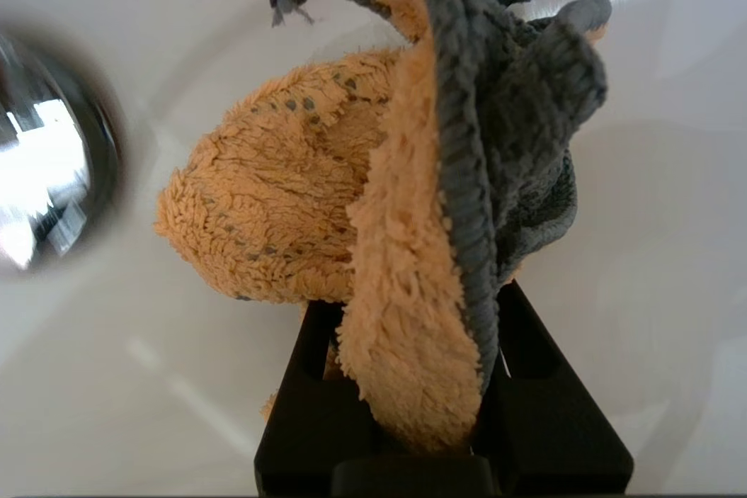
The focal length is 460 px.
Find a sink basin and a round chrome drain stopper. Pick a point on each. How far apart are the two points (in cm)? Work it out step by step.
Sink basin: pixel (691, 247), depth ~ 13.5 cm
Round chrome drain stopper: pixel (4, 156), depth ~ 13.9 cm
Difference across the image ~ 20.8 cm
Depth difference = 13.9 - 13.5 = 0.4 cm
Distance = sqrt(difference across the image**2 + depth difference**2) = sqrt(20.8**2 + 0.4**2) = 20.8 cm
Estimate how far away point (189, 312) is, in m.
0.152
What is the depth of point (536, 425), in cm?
7.4
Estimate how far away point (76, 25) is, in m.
0.132
